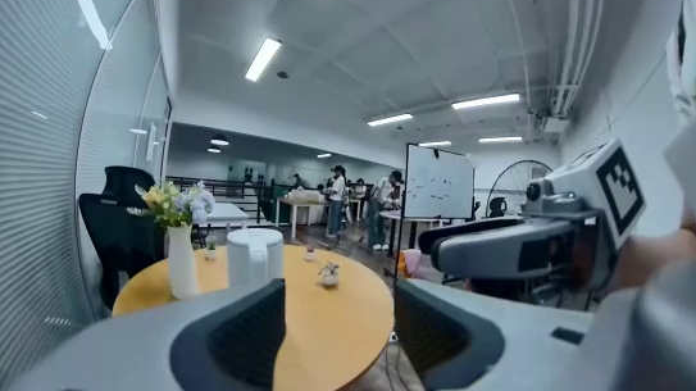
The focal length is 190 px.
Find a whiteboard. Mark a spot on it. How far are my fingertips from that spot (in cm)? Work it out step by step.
Where the fingertips would meet: pixel (359, 273), depth: about 11.0 cm
Whiteboard: pixel (439, 183), depth: about 216.4 cm
Ahead = object depth - fingertip depth = 216.4 - 11.0 = 205.4 cm
Right of the fingertips: about 109.5 cm
Down from the fingertips: about -6.1 cm
Total distance = sqrt(ahead^2 + right^2 + down^2) = sqrt(205.4^2 + 109.5^2 + (-6.1)^2) = 232.8 cm
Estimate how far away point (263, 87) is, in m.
3.664
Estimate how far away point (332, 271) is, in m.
0.660
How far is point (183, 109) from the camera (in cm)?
274.9
